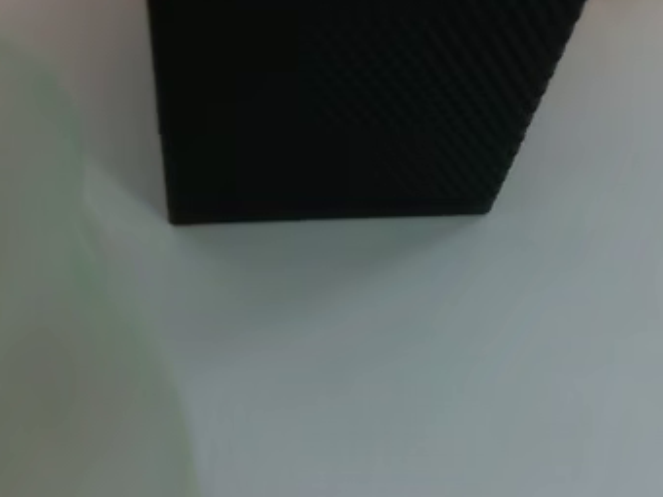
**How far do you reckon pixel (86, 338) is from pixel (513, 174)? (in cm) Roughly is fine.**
My estimate is 10 cm.

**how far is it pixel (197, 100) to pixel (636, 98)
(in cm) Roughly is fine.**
About 12 cm.

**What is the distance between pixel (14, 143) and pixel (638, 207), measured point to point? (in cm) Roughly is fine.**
Estimated: 14 cm.

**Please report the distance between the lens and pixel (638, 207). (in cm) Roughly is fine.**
I'd say 27 cm.

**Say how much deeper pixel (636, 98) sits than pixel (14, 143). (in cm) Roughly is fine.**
Something like 6 cm.

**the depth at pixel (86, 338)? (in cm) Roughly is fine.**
Roughly 24 cm.

